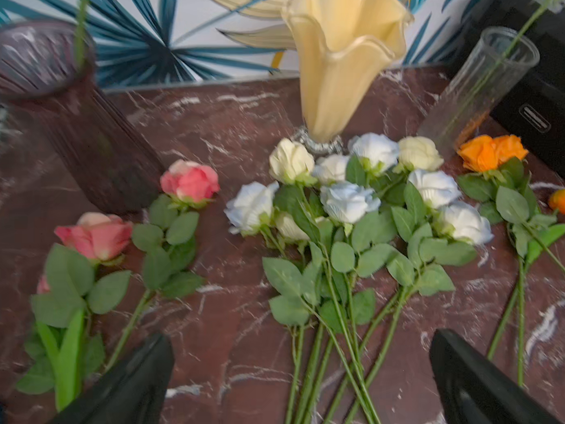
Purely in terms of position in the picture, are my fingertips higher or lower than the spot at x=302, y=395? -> The fingertips are higher in the picture.
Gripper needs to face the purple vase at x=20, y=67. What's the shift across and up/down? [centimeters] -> Just 26.3 centimetres left and 6.5 centimetres up.
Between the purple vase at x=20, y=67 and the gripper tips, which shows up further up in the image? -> In the image, the purple vase at x=20, y=67 appears further up.
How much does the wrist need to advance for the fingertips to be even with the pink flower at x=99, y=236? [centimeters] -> 20.8 centimetres more.
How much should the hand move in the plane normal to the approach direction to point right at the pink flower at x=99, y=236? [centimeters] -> It's 24.5 centimetres left and 11.3 centimetres down.
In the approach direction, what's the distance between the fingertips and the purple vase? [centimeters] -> 21.3 centimetres along the approach axis.
